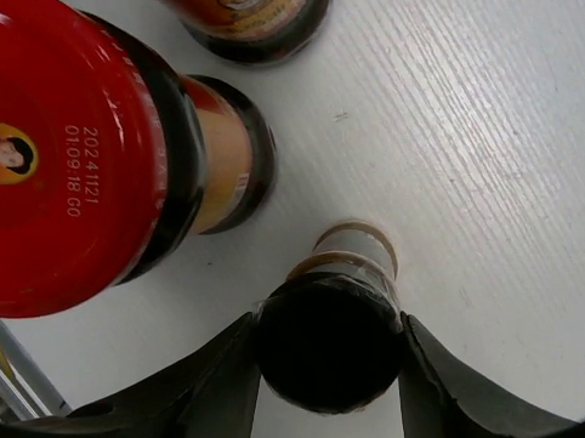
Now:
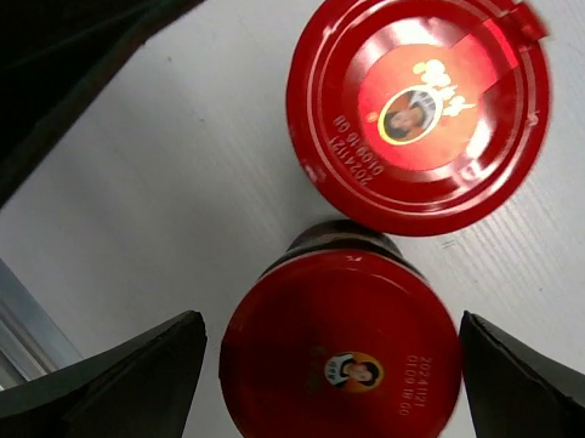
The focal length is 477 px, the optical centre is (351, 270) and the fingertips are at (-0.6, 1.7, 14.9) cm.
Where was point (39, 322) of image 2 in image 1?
out of view
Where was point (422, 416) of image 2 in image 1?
[102, 219]
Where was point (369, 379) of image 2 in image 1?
[21, 164]
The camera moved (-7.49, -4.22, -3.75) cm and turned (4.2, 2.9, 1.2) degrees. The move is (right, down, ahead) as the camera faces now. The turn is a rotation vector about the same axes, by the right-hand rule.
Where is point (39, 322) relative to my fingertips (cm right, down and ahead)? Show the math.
Match in image 1: out of view, so can't triangulate
Depth by eye: about 26.4 cm
Right of the camera: about -17.5 cm
Down from the camera: about 2.9 cm
From the fingertips = (right, down, depth) - fingertips = (-17.5, 2.9, 26.4) - (-0.6, 1.7, 14.9) = (-16.9, 1.2, 11.5) cm
Would closing now pinch that exact spot? no
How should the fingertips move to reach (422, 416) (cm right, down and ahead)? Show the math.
Match in image 1: (102, 219)
Lens distortion: small
Without the rotation = (102, 219) rotated by (-4.2, -2.9, -1.2) degrees = (71, 259)
Parallax in x = 71 - 422 = -351 px
Pixels from centre = 71 - 351 = -280 px
Depth = (focal length * move right - pixels from centre * move ahead) / parallax = (477 * (-7.49) - (-280) * (-3.75)) / (-351) = (-3572.73 - 1050) / (-351) = -4622.73 / (-351) = 13.2 cm
Right of the camera = (x - centre x) * depth / focal length = (422 - 351) * 13.2 / 477 = 2.0 cm
Down from the camera = (y - centre y) * depth / focal length = (416 - 270) * 13.2 / 477 = 4.0 cm
From the fingertips = (right, down, depth) - fingertips = (2.0, 4.0, 13.2) - (-0.6, 1.7, 14.9) = (2.6, 2.3, -1.7) cm
Would closing now pinch that exact spot? maybe
